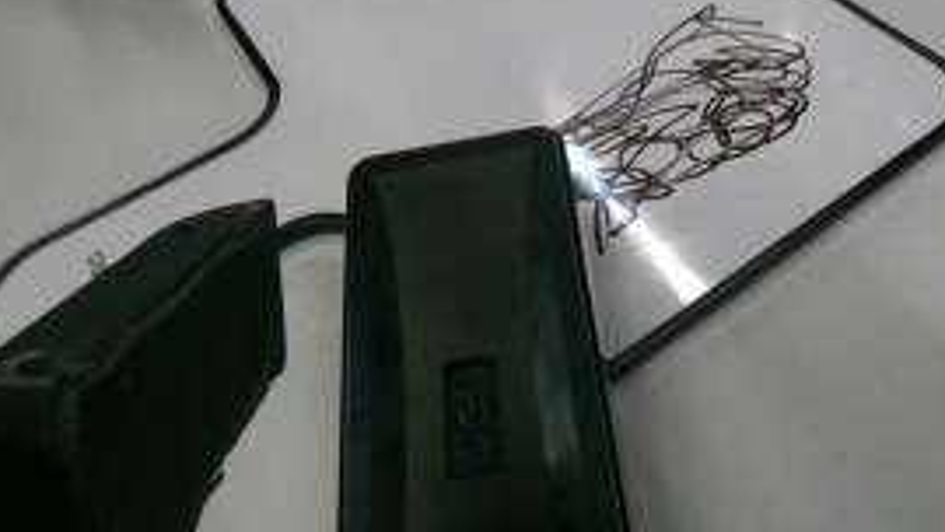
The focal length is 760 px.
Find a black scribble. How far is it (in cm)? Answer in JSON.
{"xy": [705, 103], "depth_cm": 21.7}
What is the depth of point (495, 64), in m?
0.236
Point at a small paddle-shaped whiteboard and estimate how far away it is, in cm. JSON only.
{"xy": [512, 15], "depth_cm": 25.0}
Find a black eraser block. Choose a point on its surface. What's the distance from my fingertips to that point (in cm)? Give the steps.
Where the fingertips would meet: pixel (611, 215), depth ≈ 11.2 cm
Black eraser block: pixel (481, 365), depth ≈ 14.2 cm
Ahead = object depth − fingertip depth = 14.2 − 11.2 = 3.0 cm
Right of the fingertips ≈ -2.2 cm
Down from the fingertips ≈ 3.0 cm
Straight-line distance = √(ahead² + right² + down²) = √(3.0² + (-2.2)² + 3.0²) = 4.8 cm
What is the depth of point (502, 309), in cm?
14.8
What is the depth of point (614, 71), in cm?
22.9
